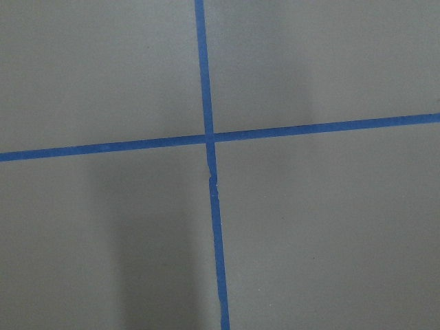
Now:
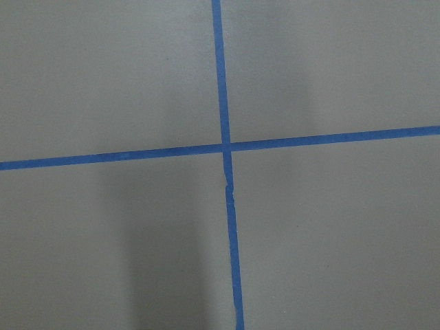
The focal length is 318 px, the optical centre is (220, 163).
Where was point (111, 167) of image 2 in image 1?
[92, 159]
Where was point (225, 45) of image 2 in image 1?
[207, 32]
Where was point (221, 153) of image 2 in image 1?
[204, 144]
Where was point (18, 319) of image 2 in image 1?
[0, 315]
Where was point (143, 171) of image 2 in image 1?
[124, 163]
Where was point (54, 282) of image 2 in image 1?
[35, 277]
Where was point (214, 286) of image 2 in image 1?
[198, 279]
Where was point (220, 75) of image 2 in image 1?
[202, 63]
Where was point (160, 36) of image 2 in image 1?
[140, 23]
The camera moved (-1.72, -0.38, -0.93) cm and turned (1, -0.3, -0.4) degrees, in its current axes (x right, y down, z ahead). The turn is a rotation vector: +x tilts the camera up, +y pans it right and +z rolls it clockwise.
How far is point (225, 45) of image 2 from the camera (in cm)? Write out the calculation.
Same point in image 1: (207, 32)
Lens distortion: small
Corrected for the turn = (207, 32) rotated by (-1, 0.3, 0.4) degrees = (210, 38)
Parallax in x = 210 - 225 = -15 px
Pixels from centre = 210 - 220 = -10 px
Depth = (focal length * move right - pixels from centre * move ahead) / parallax = (318 * (-1.72) - (-10) * (-0.93)) / (-15) = (-546.96 - 9.3) / (-15) = -556.26 / (-15) = 37.1 cm
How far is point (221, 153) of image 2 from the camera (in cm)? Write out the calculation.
Same point in image 1: (204, 144)
Lens distortion: small
Corrected for the turn = (204, 144) rotated by (-1, 0.3, 0.4) degrees = (206, 149)
Parallax in x = 206 - 221 = -15 px
Pixels from centre = 206 - 220 = -14 px
Depth = (focal length * move right - pixels from centre * move ahead) / parallax = (318 * (-1.72) - (-14) * (-0.93)) / (-15) = (-546.96 - 13.02) / (-15) = -559.98 / (-15) = 37.3 cm
